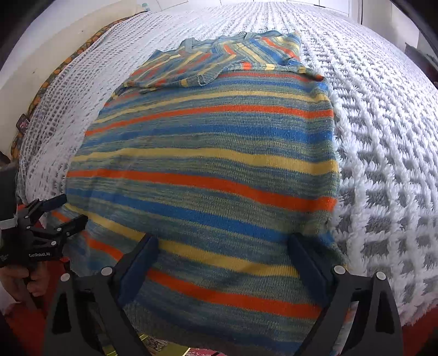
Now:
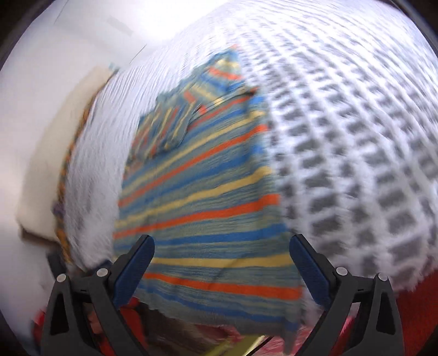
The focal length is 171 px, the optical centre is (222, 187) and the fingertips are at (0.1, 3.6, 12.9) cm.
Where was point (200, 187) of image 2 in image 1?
[225, 144]
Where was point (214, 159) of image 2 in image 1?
[257, 117]
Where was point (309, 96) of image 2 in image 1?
[373, 114]
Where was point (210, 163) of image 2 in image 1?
[250, 120]
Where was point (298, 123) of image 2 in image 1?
[364, 132]
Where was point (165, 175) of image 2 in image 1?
[169, 113]
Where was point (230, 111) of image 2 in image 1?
[284, 81]
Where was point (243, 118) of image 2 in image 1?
[304, 95]
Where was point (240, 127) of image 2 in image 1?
[301, 101]
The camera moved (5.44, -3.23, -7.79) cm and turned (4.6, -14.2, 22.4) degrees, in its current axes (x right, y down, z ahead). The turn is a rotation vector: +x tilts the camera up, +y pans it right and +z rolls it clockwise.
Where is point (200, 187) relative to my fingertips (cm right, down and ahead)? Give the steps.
In image 1: (225, 144)
Lens distortion: small
Without the rotation = (225, 144) rotated by (-4.6, 14.2, -22.4) degrees = (253, 151)
Parallax in x = 253 - 200 = 53 px
Pixels from centre = 253 - 222 = 31 px
Depth = (focal length × move right - pixels from centre × move ahead) / parallax = (171 × 5.44 - 31 × (-7.79)) / 53 = (930.24 - (-241.49)) / 53 = 1171.73 / 53 = 22.1 cm
Right of the camera = (x - centre x) × depth / focal length = (200 - 222) × 22.1 / 171 = -2.8 cm
Down from the camera = (y - centre y) × depth / focal length = (187 - 187) × 22.1 / 171 = 0.0 cm
From the fingertips = (right, down, depth) - fingertips = (-2.8, 0.0, 22.1) - (0.1, 3.6, 12.9) = (-2.9, -3.6, 9.2) cm
Between the fingers? no
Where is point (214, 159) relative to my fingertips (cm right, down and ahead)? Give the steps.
In image 1: (257, 117)
Lens distortion: small
Without the rotation = (257, 117) rotated by (-4.6, 14.2, -22.4) degrees = (273, 112)
Parallax in x = 273 - 214 = 59 px
Pixels from centre = 273 - 222 = 51 px
Depth = (focal length × move right - pixels from centre × move ahead) / parallax = (171 × 5.44 - 51 × (-7.79)) / 59 = (930.24 - (-397.29)) / 59 = 1327.53 / 59 = 22.5 cm
Right of the camera = (x - centre x) × depth / focal length = (214 - 222) × 22.5 / 171 = -1.1 cm
Down from the camera = (y - centre y) × depth / focal length = (159 - 187) × 22.5 / 171 = -3.7 cm
From the fingertips = (right, down, depth) - fingertips = (-1.1, -3.7, 22.5) - (0.1, 3.6, 12.9) = (-1.2, -7.3, 9.6) cm
Between the fingers? no
